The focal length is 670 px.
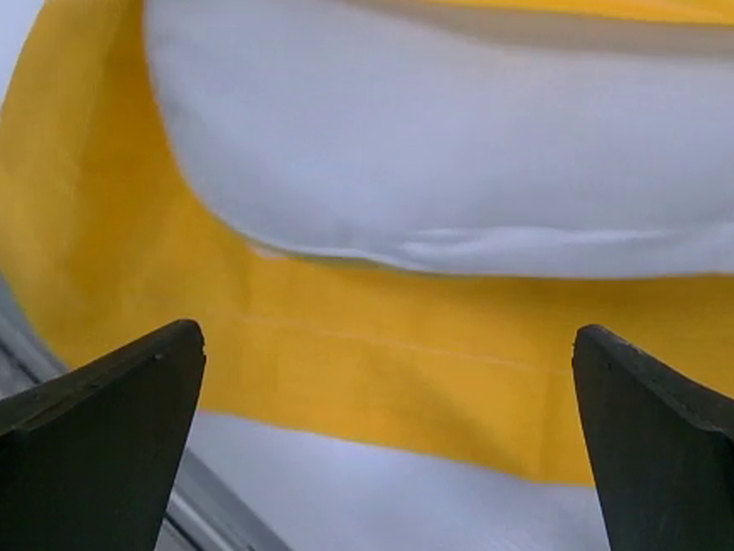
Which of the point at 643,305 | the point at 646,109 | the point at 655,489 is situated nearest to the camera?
the point at 655,489

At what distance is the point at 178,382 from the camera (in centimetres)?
13.7

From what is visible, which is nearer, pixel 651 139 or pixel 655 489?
pixel 655 489

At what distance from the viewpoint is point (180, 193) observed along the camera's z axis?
28.2cm

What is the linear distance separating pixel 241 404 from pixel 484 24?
0.192m

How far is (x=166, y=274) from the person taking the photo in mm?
289

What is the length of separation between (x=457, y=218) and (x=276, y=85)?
0.065 meters

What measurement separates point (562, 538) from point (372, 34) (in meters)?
0.201

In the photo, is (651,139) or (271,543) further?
(271,543)

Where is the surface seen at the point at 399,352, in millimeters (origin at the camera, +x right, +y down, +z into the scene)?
(13, 32, 272)

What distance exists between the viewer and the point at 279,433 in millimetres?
290

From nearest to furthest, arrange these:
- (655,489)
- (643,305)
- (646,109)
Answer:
1. (655,489)
2. (646,109)
3. (643,305)

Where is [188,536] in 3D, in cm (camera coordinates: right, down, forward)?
(-8.1, 11.8, 30.7)

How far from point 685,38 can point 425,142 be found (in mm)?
70

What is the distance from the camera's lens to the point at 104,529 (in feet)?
0.351

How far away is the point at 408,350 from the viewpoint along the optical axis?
271 mm

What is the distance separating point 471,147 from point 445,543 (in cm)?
17.3

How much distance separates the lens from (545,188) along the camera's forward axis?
0.172m

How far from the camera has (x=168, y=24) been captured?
198mm

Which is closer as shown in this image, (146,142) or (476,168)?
(476,168)

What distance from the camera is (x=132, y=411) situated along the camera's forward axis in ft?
0.380

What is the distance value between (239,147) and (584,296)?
0.139 m

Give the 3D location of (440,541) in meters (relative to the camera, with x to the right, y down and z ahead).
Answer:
(0.030, 0.109, 0.272)
